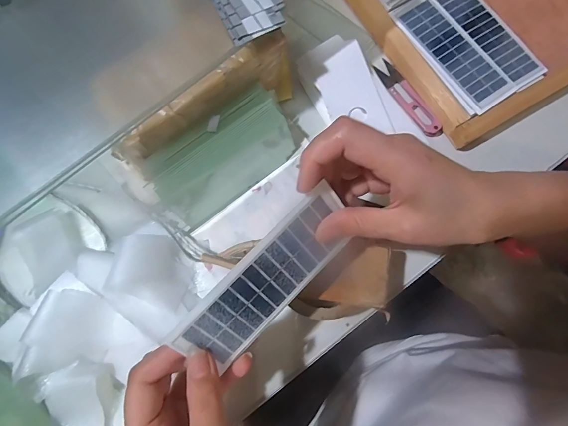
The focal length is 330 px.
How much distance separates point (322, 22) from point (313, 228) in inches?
11.41

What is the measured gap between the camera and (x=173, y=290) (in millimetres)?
308

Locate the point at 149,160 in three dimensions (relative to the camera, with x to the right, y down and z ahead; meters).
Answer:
(-0.124, -0.048, 0.303)

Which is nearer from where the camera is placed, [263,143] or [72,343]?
[72,343]

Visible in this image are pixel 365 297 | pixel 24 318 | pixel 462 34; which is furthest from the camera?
pixel 462 34

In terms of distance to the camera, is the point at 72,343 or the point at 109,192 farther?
the point at 109,192

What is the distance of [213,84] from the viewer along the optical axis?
28.5 centimetres

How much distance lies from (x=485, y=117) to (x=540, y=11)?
0.171 m

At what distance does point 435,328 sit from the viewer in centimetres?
49.8

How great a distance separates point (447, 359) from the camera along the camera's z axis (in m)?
0.344

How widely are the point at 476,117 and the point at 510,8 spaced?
168mm

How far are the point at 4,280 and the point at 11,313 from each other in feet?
0.106

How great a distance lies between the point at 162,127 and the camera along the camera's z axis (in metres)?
0.280

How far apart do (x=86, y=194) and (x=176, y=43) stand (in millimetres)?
172

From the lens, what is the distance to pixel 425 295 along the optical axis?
51.7 centimetres

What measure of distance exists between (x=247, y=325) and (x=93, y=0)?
0.293 metres

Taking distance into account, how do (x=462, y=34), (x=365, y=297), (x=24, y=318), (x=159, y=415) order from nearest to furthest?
(x=159, y=415) < (x=365, y=297) < (x=24, y=318) < (x=462, y=34)

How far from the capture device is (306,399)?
658mm

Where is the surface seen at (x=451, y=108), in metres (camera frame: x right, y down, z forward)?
(0.171, -0.107, 0.337)

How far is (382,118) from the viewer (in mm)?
314

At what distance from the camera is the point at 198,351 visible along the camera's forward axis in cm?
20.5

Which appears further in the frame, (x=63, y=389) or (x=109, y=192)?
(x=109, y=192)

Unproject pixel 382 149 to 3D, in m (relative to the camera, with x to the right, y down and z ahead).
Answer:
(0.055, -0.035, 0.184)
